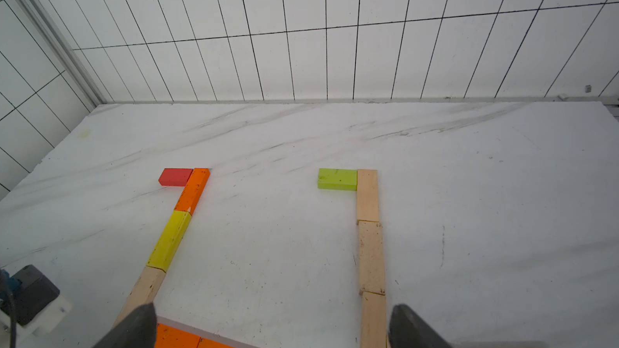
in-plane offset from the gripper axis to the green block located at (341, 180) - 105 mm right, 110 mm down
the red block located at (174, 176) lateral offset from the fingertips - 180 mm left
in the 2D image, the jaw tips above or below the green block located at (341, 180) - below
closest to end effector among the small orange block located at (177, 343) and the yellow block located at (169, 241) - the small orange block
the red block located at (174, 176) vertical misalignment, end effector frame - 138 mm down
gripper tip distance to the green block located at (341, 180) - 335 mm
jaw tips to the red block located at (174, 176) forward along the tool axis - 357 mm
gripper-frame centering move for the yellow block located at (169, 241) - 154 mm left, 177 mm down
